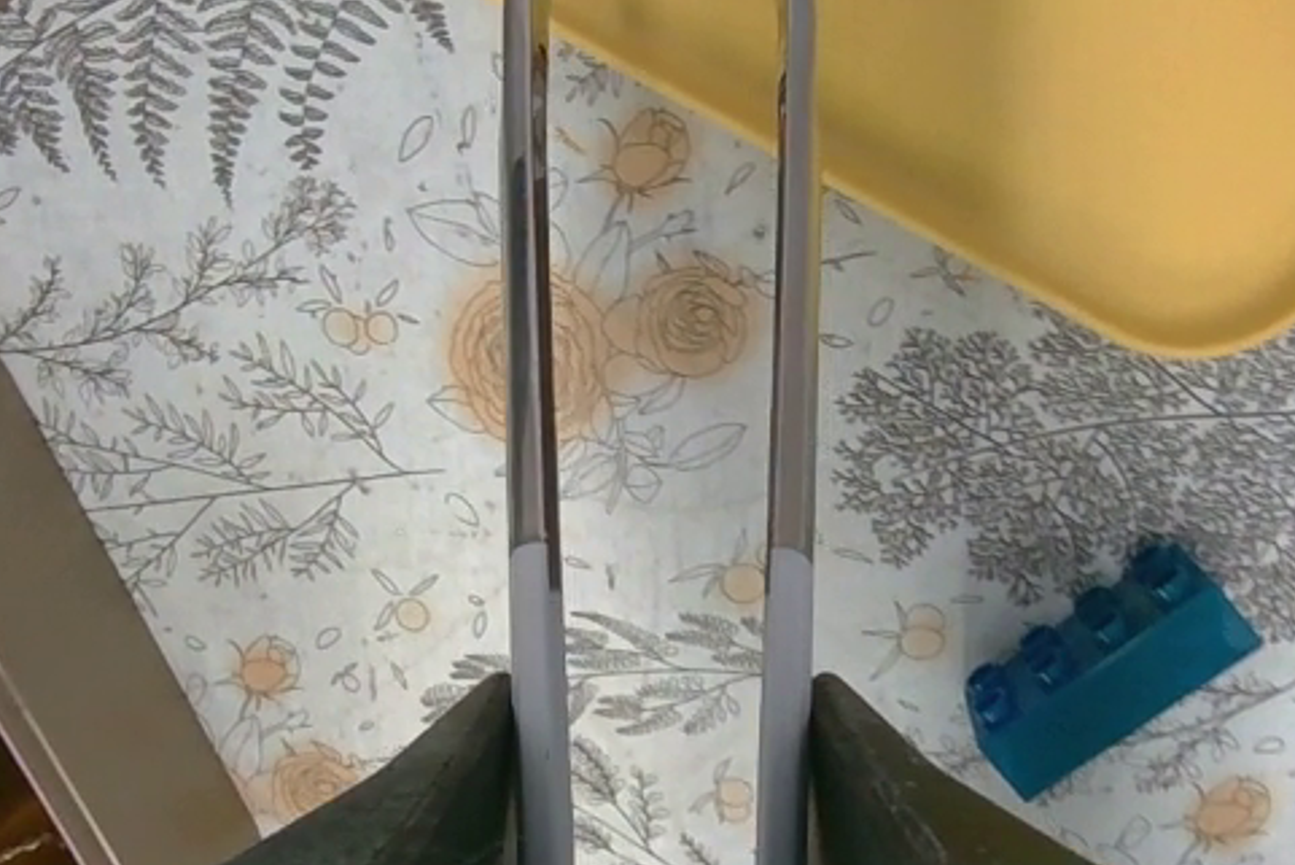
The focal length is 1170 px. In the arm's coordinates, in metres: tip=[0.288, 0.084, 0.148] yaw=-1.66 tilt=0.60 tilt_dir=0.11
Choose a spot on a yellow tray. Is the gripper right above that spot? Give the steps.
Yellow tray: at (1145, 84)
Spot straight below the gripper: (747, 462)
Error right in the picture: about 0.086 m
Error up in the picture: about 0.085 m
Picture right, in the arm's axes = (cos(yaw), sin(yaw)) = (cos(-1.66), sin(-1.66)) = (-0.089, -0.996)
Picture up, in the arm's axes = (-sin(yaw), cos(yaw)) = (0.996, -0.089)
Move = error right * picture right + error up * picture up = 0.086 * (-0.089, -0.996) + 0.085 * (0.996, -0.089) = (0.077, -0.093) m
Target = tip + move = (0.288, 0.084) + (0.077, -0.093) = (0.365, -0.009) m
Length of the move = sqrt(0.077^2 + (-0.093)^2) = 0.121 m
Lined up (within 0.02 m)? 0.121 >= 0.02, so no
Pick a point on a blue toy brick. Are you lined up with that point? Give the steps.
Blue toy brick: at (1097, 672)
Spot straight below the gripper: (747, 462)
Error right in the picture: about 0.082 m
Error up in the picture: about -0.040 m
Picture right, in the arm's axes = (cos(yaw), sin(yaw)) = (cos(-1.66), sin(-1.66)) = (-0.089, -0.996)
Picture up, in the arm's axes = (-sin(yaw), cos(yaw)) = (0.996, -0.089)
Move = error right * picture right + error up * picture up = 0.082 * (-0.089, -0.996) + (-0.040) * (0.996, -0.089) = (-0.047, -0.078) m
Target = tip + move = (0.288, 0.084) + (-0.047, -0.078) = (0.241, 0.006) m
Length of the move = sqrt((-0.047)^2 + (-0.078)^2) = 0.091 m
Lined up (within 0.02 m)? 0.091 >= 0.02, so no
